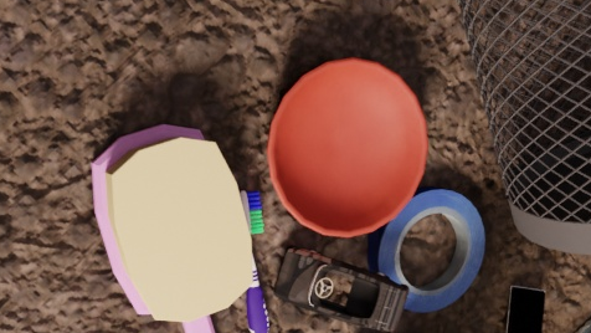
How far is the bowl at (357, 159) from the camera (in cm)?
79.2
